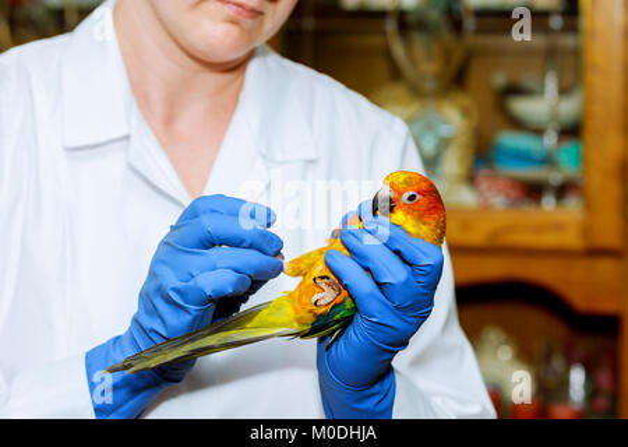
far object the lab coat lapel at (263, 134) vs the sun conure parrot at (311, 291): lab coat lapel
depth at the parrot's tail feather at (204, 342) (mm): 848
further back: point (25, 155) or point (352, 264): point (25, 155)
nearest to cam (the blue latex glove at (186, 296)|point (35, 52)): blue latex glove at (186, 296)
